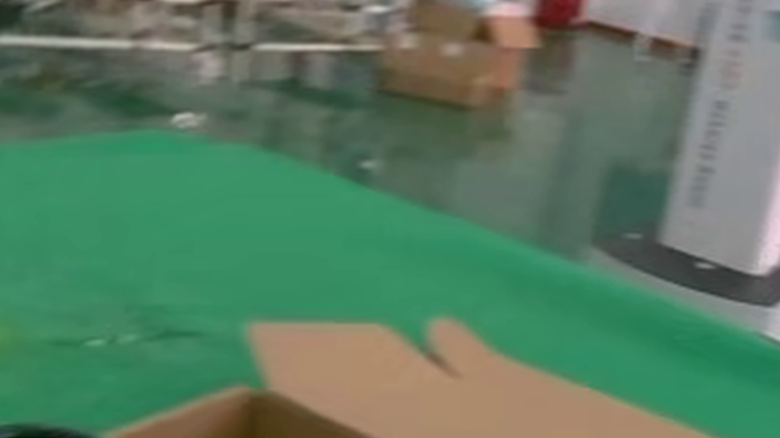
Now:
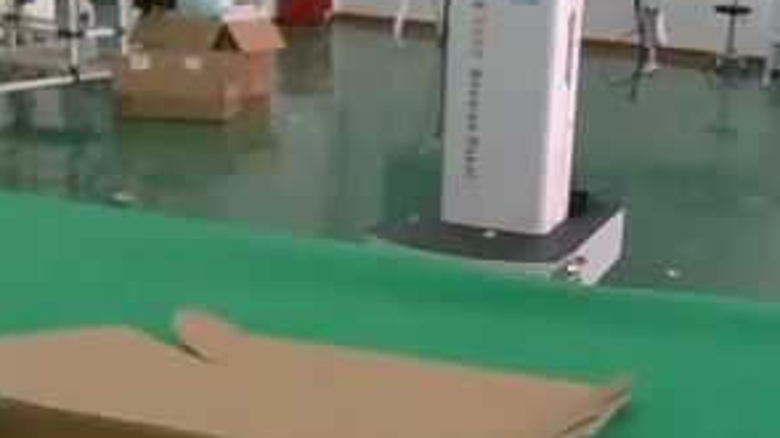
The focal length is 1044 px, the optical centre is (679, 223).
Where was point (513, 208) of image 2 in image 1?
[733, 244]
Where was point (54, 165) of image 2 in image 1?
[314, 124]
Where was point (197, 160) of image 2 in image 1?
[438, 141]
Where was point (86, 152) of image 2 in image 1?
[344, 117]
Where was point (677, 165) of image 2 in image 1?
out of view
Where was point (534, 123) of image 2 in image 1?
[767, 163]
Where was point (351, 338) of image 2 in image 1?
[593, 378]
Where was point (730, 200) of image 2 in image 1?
out of view
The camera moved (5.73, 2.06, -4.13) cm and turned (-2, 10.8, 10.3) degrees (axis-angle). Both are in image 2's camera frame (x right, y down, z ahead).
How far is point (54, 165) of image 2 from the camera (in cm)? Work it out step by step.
Match in image 1: (314, 124)
Lens distortion: too large to triangulate
Depth ≈ 390.1 cm
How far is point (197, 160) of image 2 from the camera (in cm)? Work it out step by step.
Match in image 1: (438, 141)
Lens distortion: small
Corrected for the turn = (438, 141) rotated by (2, -10.8, -10.3) degrees = (203, 164)
Shift in x = 203 - 197 = 6 px, too small to triangulate
Depth ≈ 415.9 cm
